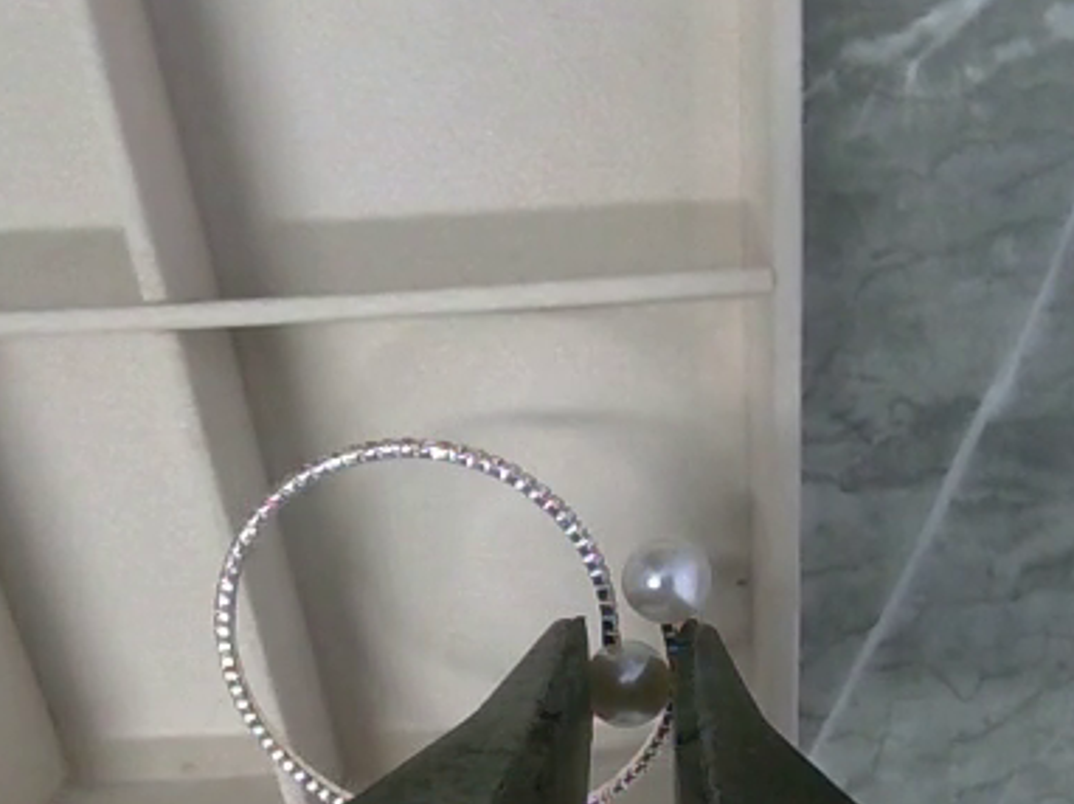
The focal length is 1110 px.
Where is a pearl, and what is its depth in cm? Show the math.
Location: (628, 676)
Edge pixels: (631, 642), (631, 723)
Span in pixels = 723 - 642 = 81 px
Actual span ~ 1.1 cm
Depth = focal length * actual span / span in pixels = 1110 * 1.1 / 81 = 15.1 cm
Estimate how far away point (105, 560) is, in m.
0.179
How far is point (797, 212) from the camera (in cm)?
14.1
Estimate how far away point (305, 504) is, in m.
0.177
